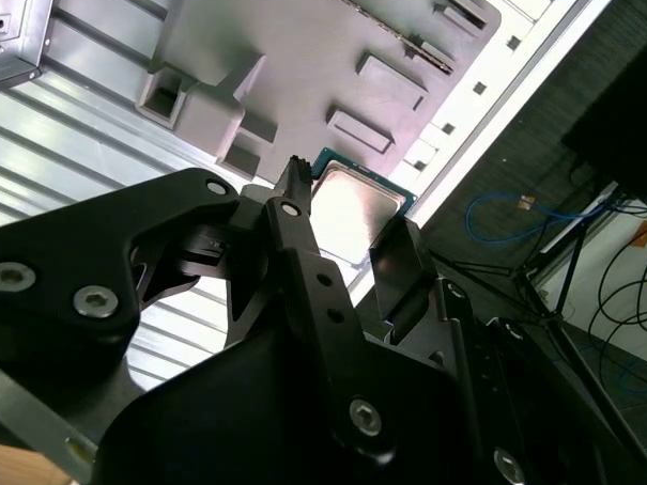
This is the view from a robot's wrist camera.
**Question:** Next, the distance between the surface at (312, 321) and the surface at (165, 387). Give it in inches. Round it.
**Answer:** 1

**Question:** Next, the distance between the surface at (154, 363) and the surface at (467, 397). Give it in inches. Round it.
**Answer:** 20

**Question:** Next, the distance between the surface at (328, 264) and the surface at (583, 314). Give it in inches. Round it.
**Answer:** 65

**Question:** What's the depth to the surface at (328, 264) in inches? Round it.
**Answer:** 4

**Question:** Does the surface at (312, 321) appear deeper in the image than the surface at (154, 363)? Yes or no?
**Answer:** No.

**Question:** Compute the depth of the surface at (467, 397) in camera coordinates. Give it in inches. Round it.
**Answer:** 3

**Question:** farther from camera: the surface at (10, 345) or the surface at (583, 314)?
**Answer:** surface at (583, 314)

